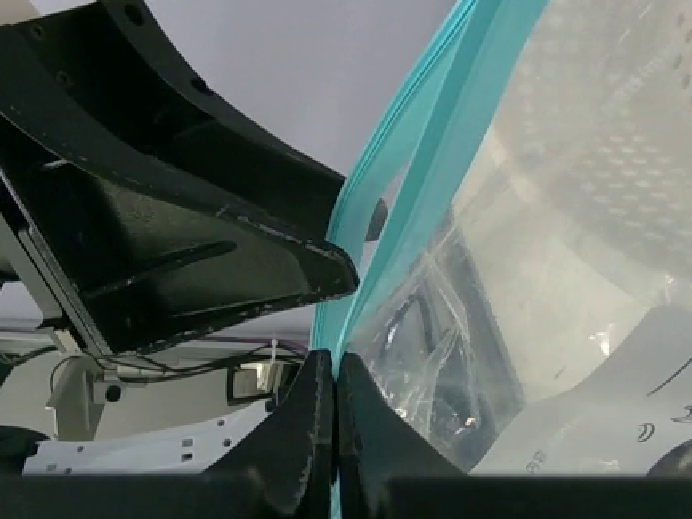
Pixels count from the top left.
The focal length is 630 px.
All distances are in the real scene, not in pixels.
Kindly provide the distance between point (3, 272) and point (318, 452). 7.0 in.
Which is closer: point (638, 77), point (8, 408)? Point (638, 77).
Distance, point (285, 150) to point (8, 408)? 26.5 in.
Camera distance of point (285, 150)? 8.1 in.
Estimate the true distance between point (208, 455) and point (638, 77). 13.8 in.
please estimate depth for point (3, 272) 8.6 in.
What distance is point (318, 452) from the camera at? 3.4 in.
